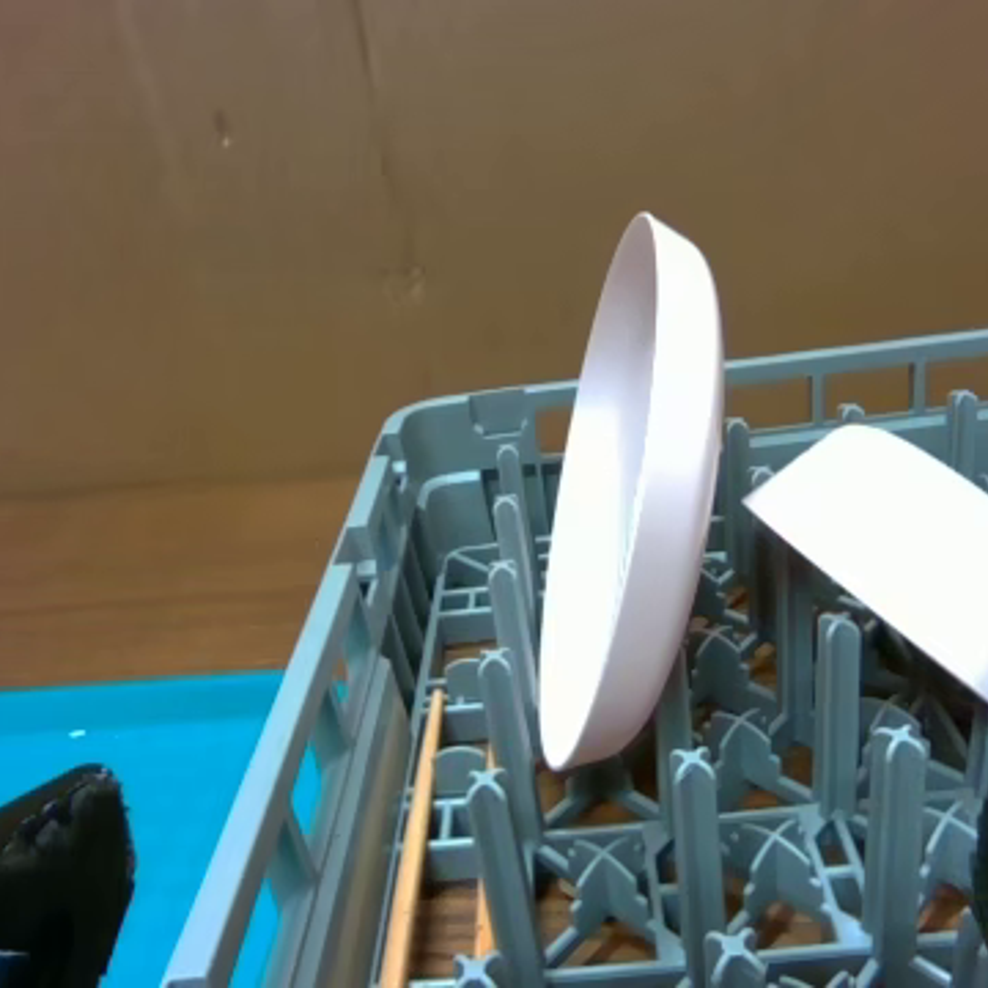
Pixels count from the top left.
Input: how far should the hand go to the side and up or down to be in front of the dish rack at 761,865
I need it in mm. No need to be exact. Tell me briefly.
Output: Approximately 64 millimetres to the right and 144 millimetres down.
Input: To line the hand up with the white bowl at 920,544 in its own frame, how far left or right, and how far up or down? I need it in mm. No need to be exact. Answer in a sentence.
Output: The alignment correction needed for the white bowl at 920,544 in gripper coordinates is 107 millimetres to the right and 51 millimetres down.
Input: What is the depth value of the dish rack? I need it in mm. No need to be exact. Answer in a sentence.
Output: The camera is 269 millimetres from the dish rack.
